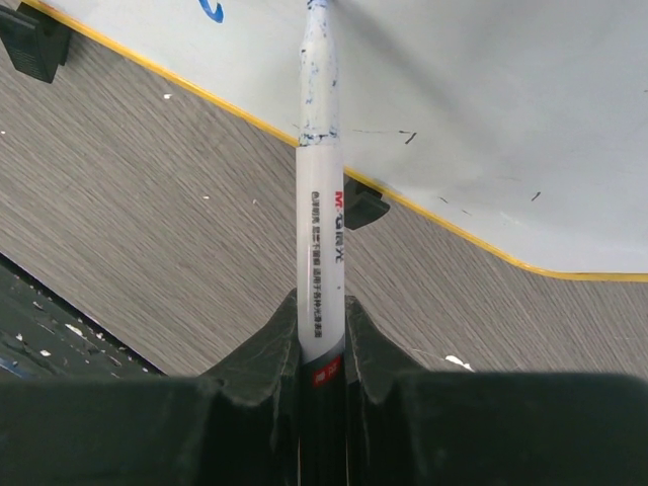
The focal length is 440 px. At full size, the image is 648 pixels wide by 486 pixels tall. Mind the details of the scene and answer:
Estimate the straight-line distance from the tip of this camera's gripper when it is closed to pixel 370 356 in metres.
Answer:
0.061

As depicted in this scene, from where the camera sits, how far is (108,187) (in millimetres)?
214

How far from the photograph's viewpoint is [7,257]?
232 mm

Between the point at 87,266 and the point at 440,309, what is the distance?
198mm

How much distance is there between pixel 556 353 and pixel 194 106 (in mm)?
257

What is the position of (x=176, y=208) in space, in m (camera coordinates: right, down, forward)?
(-0.073, -0.017, 0.220)

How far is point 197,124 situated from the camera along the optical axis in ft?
0.655

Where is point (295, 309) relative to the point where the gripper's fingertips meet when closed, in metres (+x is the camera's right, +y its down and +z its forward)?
(-0.008, -0.002, -0.031)

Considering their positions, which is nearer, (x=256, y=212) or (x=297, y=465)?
(x=297, y=465)

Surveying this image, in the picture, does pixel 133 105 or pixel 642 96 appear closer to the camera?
pixel 642 96

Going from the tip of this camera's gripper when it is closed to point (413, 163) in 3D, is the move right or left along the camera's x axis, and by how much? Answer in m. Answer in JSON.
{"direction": "right", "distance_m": 0.031}

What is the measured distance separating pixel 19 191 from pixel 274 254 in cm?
12.7

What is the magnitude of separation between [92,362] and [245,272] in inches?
4.69

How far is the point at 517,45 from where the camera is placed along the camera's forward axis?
0.085m

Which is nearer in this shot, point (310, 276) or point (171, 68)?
point (310, 276)

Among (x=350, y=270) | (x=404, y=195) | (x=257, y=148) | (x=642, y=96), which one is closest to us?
(x=642, y=96)

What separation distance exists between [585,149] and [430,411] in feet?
0.325

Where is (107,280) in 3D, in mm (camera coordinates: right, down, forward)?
(-118, 21, 241)

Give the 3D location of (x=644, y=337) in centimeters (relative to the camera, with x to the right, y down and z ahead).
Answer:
(20.3, 6.0, 27.0)

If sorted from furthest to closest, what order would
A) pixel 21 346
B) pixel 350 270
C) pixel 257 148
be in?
pixel 21 346, pixel 350 270, pixel 257 148

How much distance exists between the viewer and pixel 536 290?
250mm

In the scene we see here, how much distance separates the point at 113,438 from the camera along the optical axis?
31mm

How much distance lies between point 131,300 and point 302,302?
0.187 meters

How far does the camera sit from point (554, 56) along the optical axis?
0.084 meters

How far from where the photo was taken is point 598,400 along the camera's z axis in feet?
0.108

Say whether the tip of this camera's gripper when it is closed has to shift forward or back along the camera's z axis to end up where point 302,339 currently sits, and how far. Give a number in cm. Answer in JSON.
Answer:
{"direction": "back", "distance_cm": 5.4}

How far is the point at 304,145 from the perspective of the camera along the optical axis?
89mm
